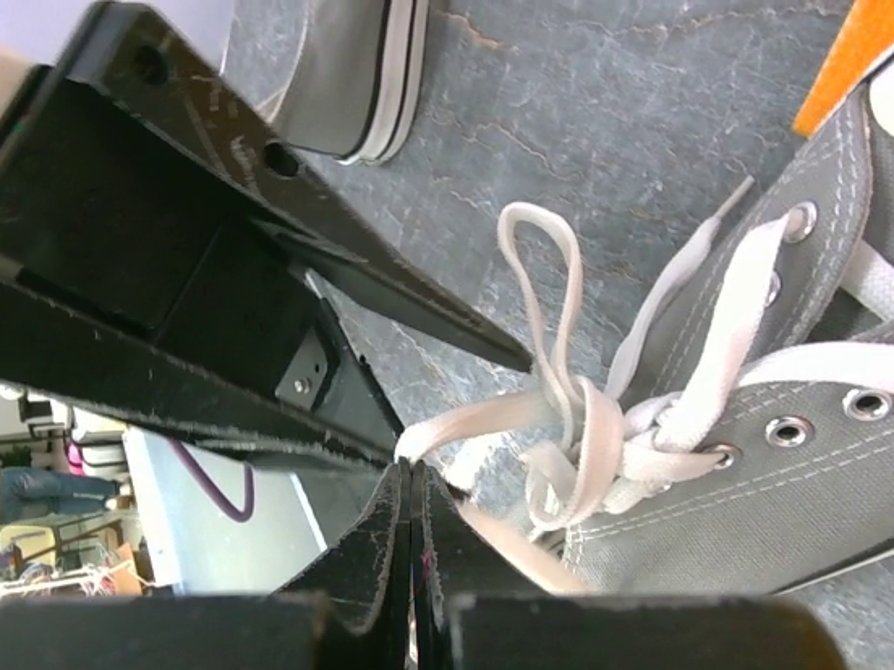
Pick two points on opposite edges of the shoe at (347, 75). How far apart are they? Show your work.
True size ~ 6.4 cm
Opposite edges: (295, 68), (418, 86)
Size in the image = sqrt((418 - 295)**2 + (86 - 68)**2) = 124 px
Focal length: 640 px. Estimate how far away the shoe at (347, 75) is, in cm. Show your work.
Distance = focal length * true size / size in the image = 640 * 6.4 / 124 = 33.0 cm
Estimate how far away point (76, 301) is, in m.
0.149
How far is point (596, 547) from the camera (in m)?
0.182
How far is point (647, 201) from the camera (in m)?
0.223
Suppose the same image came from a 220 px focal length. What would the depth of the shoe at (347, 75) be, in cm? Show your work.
Distance = focal length * true size / size in the image = 220 * 6.4 / 124 = 11.4 cm
